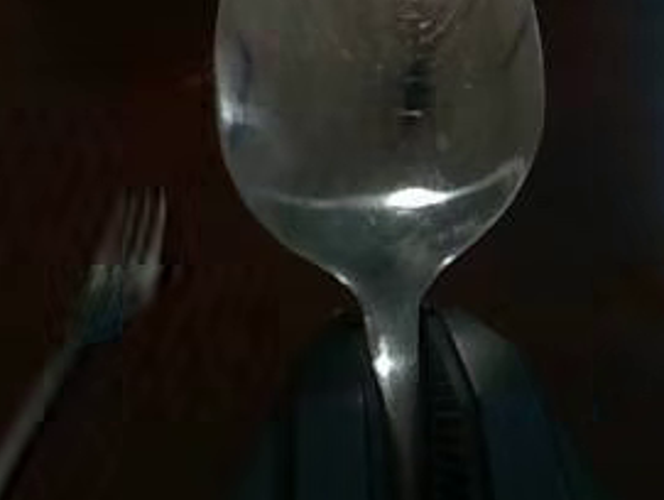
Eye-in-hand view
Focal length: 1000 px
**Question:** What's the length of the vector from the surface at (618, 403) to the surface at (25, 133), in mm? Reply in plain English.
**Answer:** roughly 259 millimetres

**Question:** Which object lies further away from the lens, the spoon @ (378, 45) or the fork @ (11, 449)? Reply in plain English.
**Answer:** The fork, I'd say.

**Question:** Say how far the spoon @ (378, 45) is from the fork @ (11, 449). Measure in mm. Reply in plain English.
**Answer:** Around 169 millimetres.

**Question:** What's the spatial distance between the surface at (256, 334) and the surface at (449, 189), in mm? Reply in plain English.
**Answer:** Just about 149 millimetres.

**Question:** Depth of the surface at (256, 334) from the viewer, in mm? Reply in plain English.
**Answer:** It's about 264 millimetres away.

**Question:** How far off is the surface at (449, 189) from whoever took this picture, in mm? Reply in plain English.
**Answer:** The depth is 121 millimetres.

